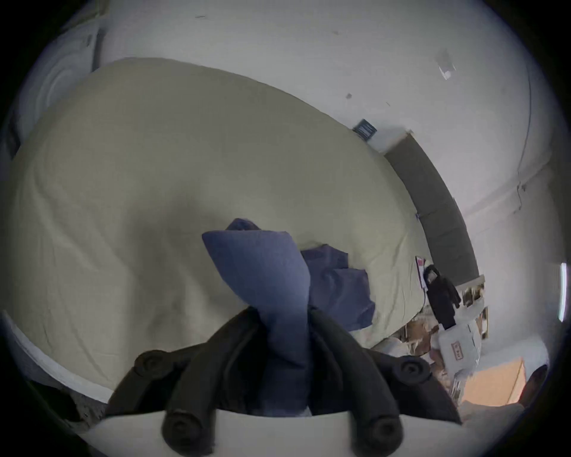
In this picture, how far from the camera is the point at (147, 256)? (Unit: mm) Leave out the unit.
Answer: 186
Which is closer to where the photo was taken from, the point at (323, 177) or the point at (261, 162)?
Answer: point at (261, 162)
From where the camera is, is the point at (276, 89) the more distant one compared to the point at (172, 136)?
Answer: Yes.
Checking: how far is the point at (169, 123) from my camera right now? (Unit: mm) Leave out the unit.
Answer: 282
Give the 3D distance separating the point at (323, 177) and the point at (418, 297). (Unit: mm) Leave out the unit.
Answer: 666
